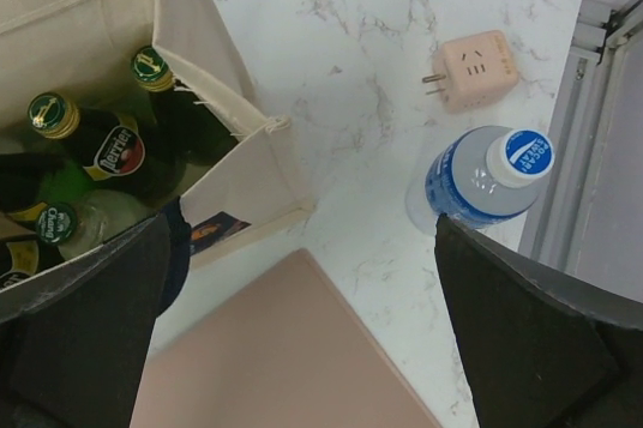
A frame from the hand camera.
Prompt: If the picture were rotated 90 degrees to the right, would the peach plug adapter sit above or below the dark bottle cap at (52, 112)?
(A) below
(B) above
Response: A

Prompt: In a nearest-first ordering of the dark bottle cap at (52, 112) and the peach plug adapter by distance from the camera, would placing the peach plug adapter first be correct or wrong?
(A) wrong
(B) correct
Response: A

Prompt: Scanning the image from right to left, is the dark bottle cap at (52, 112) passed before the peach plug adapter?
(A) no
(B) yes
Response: A

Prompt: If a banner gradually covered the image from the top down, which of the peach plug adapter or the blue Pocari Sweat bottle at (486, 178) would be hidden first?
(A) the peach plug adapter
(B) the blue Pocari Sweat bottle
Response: A

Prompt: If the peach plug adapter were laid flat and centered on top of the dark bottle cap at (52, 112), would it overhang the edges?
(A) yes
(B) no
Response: A

